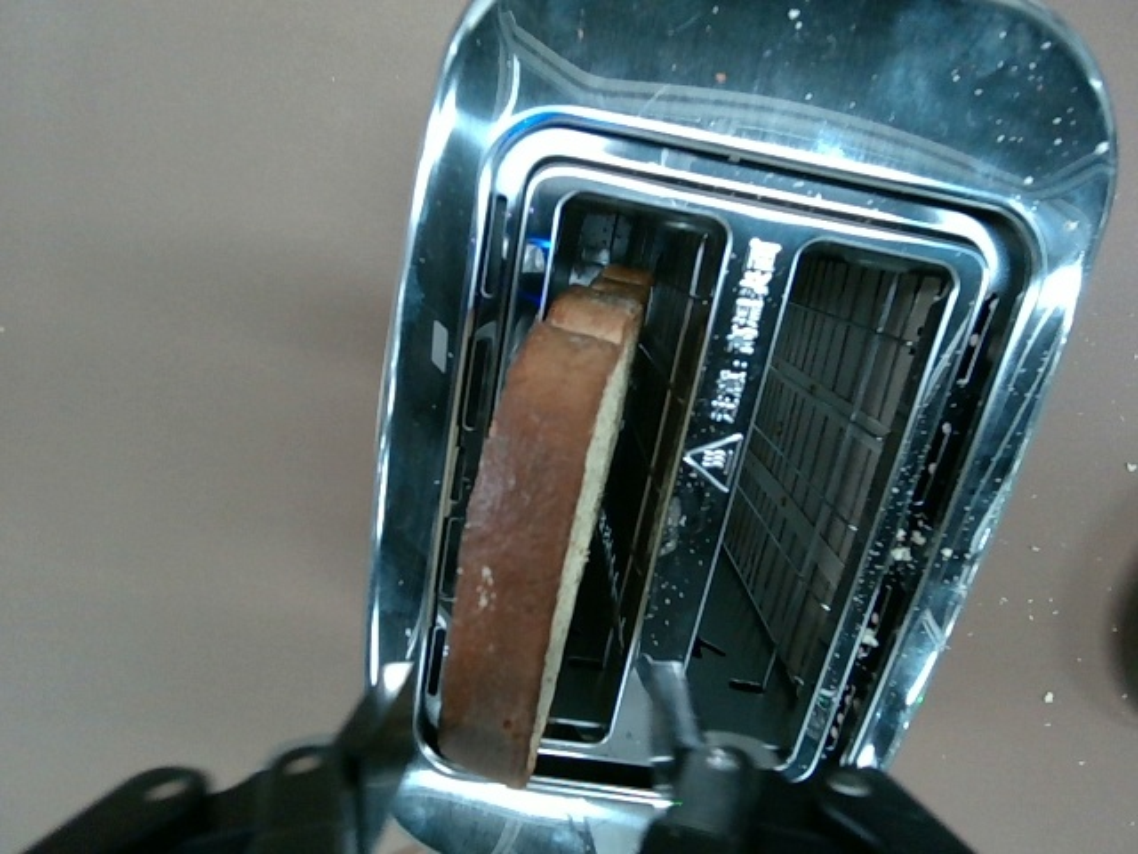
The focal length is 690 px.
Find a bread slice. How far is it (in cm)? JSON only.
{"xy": [552, 440], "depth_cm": 11.9}
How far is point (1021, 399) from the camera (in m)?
0.158
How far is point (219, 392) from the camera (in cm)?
33.6
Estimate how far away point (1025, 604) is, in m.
0.386
